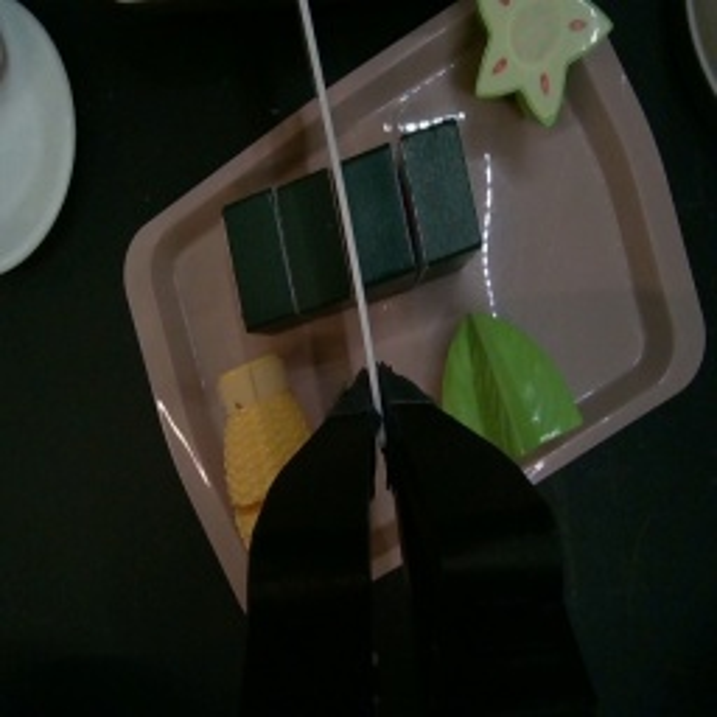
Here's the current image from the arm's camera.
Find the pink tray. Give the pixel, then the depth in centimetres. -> (603, 253), 18.3 cm
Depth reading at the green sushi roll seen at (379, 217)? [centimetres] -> 15.3
